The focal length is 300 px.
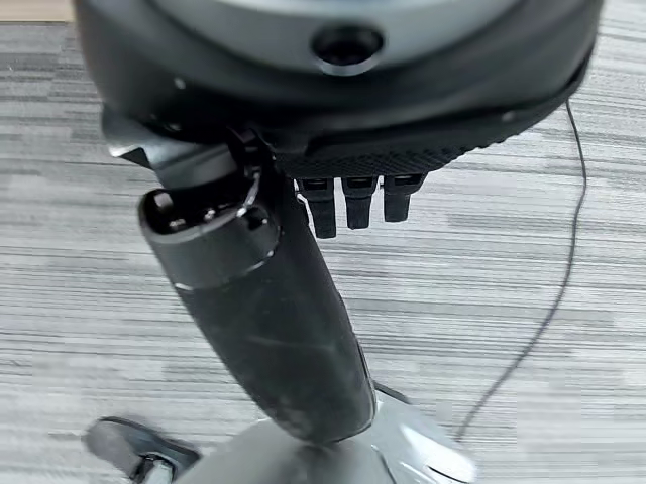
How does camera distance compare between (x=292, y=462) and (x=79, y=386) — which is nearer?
(x=292, y=462)

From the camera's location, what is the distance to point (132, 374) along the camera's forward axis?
56.4 centimetres

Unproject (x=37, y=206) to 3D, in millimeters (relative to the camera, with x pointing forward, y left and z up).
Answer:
(601, 562, 89)

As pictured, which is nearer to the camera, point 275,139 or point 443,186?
point 275,139

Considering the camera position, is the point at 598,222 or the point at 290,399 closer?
the point at 290,399

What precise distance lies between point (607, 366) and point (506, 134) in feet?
2.476

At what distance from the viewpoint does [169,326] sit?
574mm

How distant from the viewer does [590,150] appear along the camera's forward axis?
0.613 meters

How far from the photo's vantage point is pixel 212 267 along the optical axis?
0.070m

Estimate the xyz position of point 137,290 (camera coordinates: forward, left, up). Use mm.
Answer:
(582, 351, -75)

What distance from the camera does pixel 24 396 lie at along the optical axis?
55.9 cm

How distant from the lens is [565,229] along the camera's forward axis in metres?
0.592

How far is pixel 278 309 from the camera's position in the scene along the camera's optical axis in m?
0.081

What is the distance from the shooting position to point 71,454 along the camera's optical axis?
1.791 feet

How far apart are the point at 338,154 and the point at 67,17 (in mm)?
897

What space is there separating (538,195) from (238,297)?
2.296 ft

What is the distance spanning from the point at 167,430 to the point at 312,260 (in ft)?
2.065

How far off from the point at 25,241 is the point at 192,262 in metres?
0.761

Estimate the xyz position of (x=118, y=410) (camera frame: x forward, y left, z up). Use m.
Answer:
(0.556, 0.371, -0.291)

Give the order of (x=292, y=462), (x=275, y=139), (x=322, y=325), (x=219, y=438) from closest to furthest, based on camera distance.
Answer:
1. (x=275, y=139)
2. (x=322, y=325)
3. (x=292, y=462)
4. (x=219, y=438)

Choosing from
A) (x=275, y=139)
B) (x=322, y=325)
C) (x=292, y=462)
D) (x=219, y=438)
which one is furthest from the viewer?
(x=219, y=438)

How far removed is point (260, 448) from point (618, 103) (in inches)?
35.32

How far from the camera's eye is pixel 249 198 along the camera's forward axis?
66 mm
